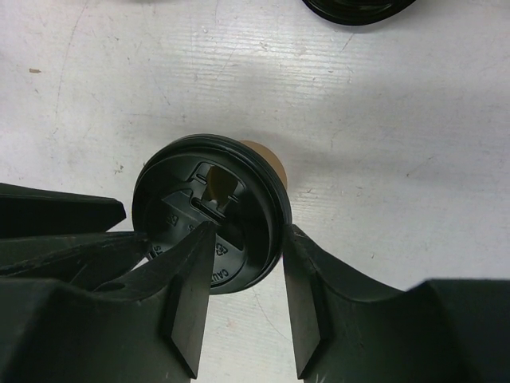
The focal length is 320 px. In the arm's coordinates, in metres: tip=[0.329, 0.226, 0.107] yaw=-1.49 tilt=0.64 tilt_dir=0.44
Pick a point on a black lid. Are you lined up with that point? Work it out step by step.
Black lid: at (205, 177)
Where the gripper would land if lowered straight down: (248, 228)
Error right in the image ≈ -0.021 m
Error up in the image ≈ 0.023 m
Image right, in the arm's axes = (cos(yaw), sin(yaw)) = (cos(-1.49), sin(-1.49)) = (0.081, -0.997)
Image up, in the arm's axes = (-sin(yaw), cos(yaw)) = (0.997, 0.081)
Move = error right · image right + error up · image up = -0.021 · (0.081, -0.997) + 0.023 · (0.997, 0.081) = (0.021, 0.023) m
Goal = tip + move = (0.329, 0.226) + (0.021, 0.023) = (0.350, 0.249) m
Length of the move = √(0.021² + 0.023²) = 0.031 m
Lined up (within 0.02 m)? 0.031 ≥ 0.02, so no
